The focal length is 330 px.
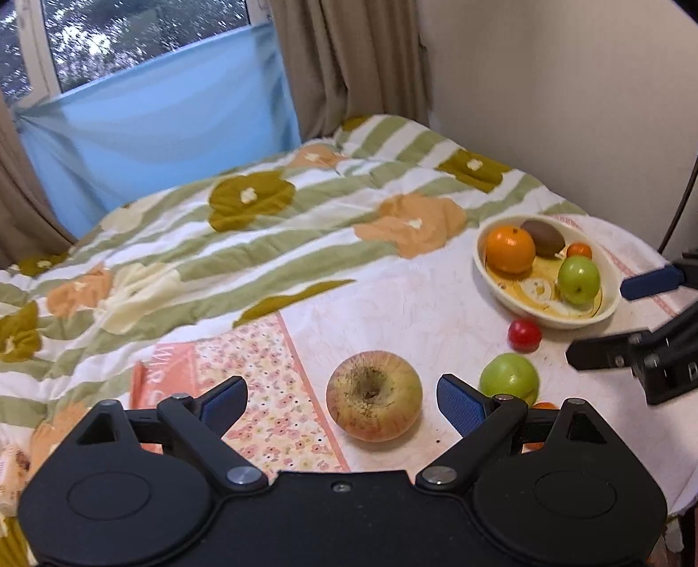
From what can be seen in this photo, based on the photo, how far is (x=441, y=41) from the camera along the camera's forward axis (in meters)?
1.085

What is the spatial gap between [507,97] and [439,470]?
130.7 centimetres

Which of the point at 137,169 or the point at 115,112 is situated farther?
the point at 137,169

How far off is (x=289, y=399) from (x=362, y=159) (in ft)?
3.068

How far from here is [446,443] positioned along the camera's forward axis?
0.792 ft

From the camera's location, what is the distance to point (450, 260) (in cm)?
40.8

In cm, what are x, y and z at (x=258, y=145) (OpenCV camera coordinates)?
(-40.1, -62.6, 136.1)

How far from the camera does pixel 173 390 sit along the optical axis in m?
0.297

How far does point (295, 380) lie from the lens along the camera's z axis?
11.93 inches

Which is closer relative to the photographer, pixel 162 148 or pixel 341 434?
pixel 341 434

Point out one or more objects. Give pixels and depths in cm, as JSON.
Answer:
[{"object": "large yellow-red apple", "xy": [374, 395], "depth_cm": 22.6}]

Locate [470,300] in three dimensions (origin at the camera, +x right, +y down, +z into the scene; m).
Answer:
(0.136, 0.018, 0.353)

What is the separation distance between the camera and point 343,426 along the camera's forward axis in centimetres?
22.6

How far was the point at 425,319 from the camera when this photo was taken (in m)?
0.341

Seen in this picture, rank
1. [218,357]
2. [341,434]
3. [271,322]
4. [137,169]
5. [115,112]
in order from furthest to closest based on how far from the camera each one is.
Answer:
[137,169], [115,112], [271,322], [218,357], [341,434]

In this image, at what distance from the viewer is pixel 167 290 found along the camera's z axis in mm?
686

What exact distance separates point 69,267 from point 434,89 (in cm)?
164.3

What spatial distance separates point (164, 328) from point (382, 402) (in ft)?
1.966
